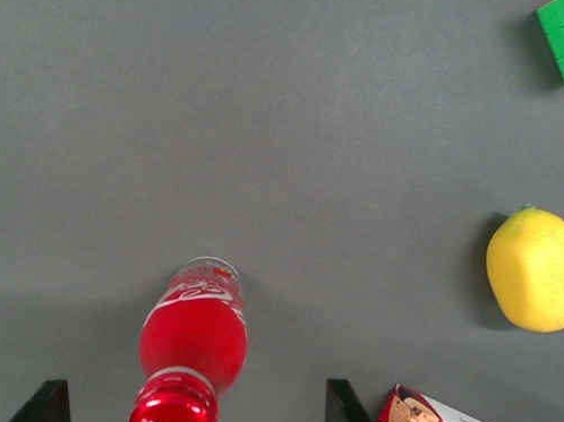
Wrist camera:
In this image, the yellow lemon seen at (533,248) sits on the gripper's right.
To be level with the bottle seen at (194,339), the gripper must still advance 0.03 m.
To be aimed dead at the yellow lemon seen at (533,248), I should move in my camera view up.
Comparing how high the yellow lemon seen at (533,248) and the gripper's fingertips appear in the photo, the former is higher.
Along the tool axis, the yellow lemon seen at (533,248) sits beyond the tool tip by 0.12 m.
